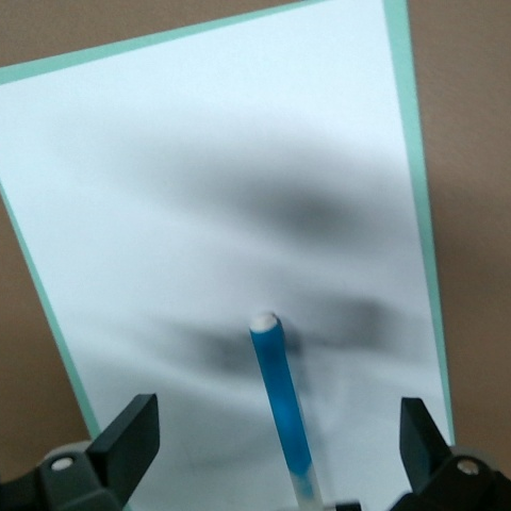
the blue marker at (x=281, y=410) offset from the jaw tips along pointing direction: 6.4 centimetres.
